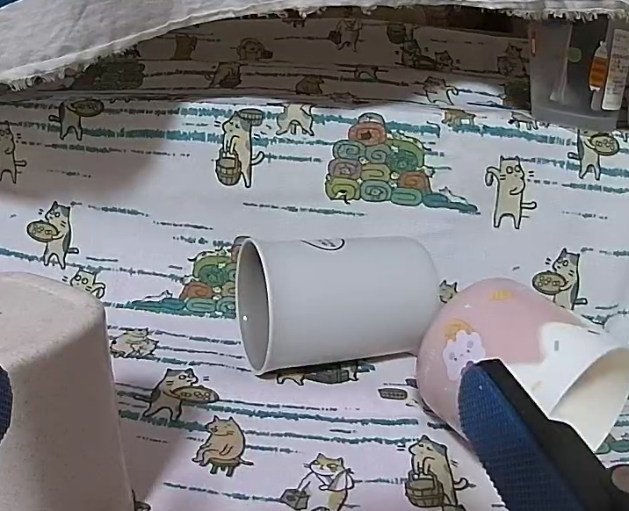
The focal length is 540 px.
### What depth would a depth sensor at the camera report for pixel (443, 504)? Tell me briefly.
Maybe 22.8 cm.

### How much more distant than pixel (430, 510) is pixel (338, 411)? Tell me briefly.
7.0 cm behind.

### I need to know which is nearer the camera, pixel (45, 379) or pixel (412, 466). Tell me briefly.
Pixel (45, 379) is in front.

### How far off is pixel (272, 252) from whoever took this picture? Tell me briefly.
Looks like 30.0 cm.

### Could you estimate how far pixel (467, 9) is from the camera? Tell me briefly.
Its depth is about 49.6 cm.

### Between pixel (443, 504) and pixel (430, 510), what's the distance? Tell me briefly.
It comes to 0.8 cm.

